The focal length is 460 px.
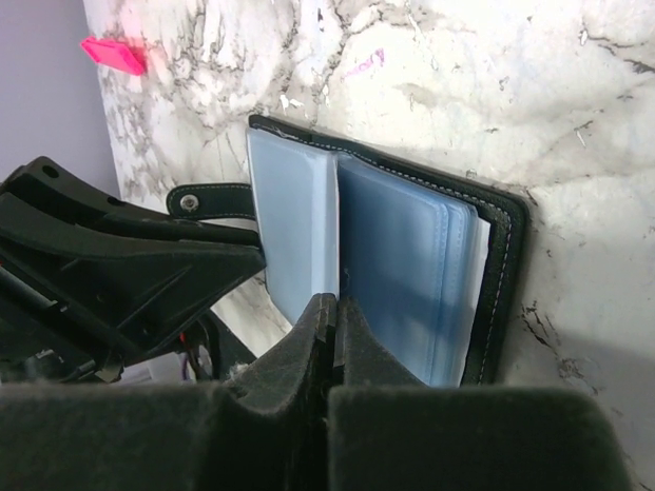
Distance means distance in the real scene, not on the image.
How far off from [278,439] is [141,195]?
0.52 m

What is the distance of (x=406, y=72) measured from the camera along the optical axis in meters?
0.14

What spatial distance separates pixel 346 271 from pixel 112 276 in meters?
0.12

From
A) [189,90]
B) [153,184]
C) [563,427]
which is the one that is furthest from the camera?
[153,184]

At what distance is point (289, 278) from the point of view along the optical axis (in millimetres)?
228

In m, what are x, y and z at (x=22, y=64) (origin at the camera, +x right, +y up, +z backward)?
(-0.370, 0.220, -0.574)

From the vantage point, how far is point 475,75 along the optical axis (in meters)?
0.12

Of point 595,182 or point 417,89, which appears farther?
point 417,89

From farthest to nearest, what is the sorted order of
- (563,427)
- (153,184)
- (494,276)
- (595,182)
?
(153,184) > (494,276) > (595,182) > (563,427)

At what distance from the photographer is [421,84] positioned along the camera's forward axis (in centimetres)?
14.0

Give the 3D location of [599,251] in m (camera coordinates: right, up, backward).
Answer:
(0.065, -0.001, -0.105)

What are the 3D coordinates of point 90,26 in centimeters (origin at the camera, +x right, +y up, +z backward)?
(-27.8, 25.8, -55.2)

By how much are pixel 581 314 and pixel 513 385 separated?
0.114ft

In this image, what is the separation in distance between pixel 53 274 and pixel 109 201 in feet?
0.16

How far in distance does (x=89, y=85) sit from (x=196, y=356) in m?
0.41

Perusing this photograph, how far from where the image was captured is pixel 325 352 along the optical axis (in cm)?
9.8

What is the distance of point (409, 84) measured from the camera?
0.14 meters

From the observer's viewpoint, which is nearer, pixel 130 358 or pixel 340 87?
pixel 340 87

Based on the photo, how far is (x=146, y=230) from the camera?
0.785 ft

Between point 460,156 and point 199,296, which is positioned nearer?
point 460,156

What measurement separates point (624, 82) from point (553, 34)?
0.02 m

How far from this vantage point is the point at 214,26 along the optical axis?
0.849ft

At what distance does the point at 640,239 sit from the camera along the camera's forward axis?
96 mm
